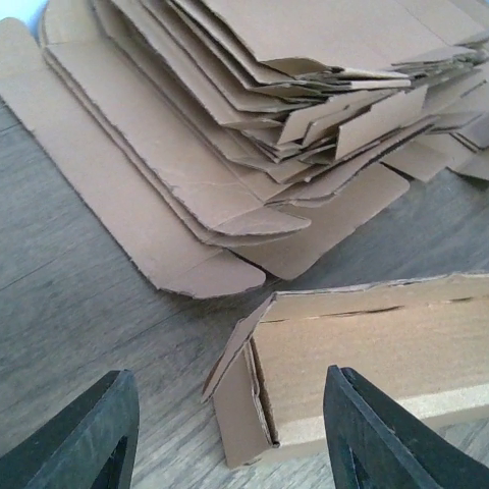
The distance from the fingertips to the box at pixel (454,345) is 13.0 cm.
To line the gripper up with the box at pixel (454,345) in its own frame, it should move 10.0 cm right and 4.3 cm down.
